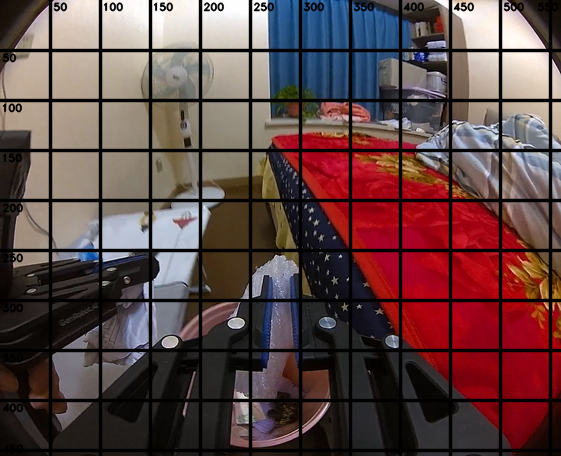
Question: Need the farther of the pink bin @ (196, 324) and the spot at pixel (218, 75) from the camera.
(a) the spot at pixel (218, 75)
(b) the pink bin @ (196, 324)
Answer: a

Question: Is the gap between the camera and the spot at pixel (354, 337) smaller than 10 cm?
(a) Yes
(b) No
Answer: a

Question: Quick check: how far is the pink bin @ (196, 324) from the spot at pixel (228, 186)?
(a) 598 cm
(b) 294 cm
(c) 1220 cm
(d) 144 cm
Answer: d

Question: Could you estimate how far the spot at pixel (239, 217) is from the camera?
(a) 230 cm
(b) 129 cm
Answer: b

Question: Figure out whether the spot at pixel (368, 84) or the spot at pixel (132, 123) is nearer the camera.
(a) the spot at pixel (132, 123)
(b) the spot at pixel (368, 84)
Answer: a

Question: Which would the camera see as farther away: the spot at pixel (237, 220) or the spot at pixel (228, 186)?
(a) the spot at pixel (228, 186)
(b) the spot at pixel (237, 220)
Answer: a

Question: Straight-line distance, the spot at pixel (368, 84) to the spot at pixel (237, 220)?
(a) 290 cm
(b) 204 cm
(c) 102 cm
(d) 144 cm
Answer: b

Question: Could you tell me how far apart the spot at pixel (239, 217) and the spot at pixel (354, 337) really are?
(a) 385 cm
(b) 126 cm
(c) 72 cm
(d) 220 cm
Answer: b

